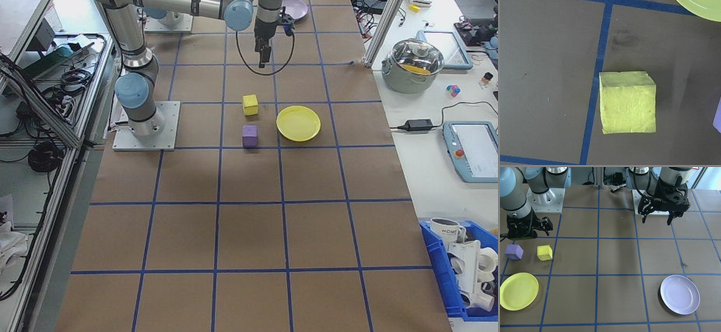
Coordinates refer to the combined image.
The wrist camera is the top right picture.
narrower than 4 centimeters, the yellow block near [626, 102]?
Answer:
no
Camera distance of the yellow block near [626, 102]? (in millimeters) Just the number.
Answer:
317
